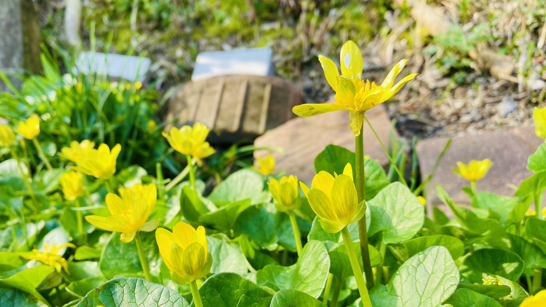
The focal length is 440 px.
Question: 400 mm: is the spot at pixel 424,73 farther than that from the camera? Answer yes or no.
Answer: Yes

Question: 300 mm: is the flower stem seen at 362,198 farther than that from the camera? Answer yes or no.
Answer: No

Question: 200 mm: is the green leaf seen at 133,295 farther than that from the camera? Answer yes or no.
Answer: No

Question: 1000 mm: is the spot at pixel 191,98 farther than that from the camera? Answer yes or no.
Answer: No

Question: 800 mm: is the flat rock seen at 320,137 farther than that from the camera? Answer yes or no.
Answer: No

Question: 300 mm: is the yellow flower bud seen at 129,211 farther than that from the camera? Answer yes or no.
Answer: No

